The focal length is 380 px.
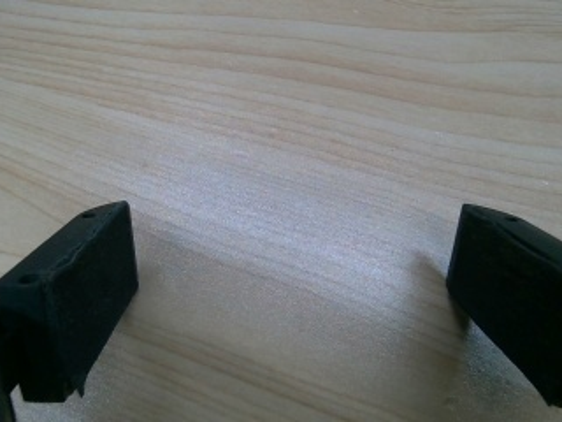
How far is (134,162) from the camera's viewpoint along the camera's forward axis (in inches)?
4.55

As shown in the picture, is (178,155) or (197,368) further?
(178,155)

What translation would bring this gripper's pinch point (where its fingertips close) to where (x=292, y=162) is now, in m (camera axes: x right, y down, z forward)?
(0.001, -0.021, 0.006)

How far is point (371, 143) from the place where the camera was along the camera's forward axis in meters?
0.123

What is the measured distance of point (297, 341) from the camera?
0.313 feet

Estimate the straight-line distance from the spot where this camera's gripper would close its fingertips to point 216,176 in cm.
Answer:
2.8

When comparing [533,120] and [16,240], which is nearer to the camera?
[16,240]

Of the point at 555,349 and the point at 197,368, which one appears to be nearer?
the point at 555,349

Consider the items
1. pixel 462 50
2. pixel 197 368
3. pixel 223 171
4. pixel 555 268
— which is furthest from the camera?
pixel 462 50

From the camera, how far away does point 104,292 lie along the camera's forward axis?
0.073m

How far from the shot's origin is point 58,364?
2.35 inches

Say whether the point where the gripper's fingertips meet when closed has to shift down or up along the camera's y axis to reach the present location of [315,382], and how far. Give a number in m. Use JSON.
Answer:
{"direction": "down", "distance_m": 0.035}

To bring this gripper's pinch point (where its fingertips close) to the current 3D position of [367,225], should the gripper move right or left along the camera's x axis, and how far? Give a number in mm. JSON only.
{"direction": "right", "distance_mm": 22}

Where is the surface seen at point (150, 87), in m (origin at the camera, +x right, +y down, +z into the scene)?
(-0.045, -0.043, 0.129)

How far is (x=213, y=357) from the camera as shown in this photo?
93mm

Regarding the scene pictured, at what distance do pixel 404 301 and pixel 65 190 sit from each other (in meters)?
0.101

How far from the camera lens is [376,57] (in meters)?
0.140

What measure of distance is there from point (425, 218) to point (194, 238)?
0.218 feet

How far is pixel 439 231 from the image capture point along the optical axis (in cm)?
11.1

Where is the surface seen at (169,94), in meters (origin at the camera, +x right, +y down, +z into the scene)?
(-0.038, -0.040, 0.128)

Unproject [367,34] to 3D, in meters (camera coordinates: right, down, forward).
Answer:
(0.033, -0.067, 0.145)

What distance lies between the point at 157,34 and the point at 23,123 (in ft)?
0.188

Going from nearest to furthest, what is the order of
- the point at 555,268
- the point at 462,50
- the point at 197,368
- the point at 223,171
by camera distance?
the point at 555,268 < the point at 197,368 < the point at 223,171 < the point at 462,50

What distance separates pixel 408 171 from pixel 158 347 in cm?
8.7

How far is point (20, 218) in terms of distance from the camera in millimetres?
106

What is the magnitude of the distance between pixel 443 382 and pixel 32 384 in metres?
0.087
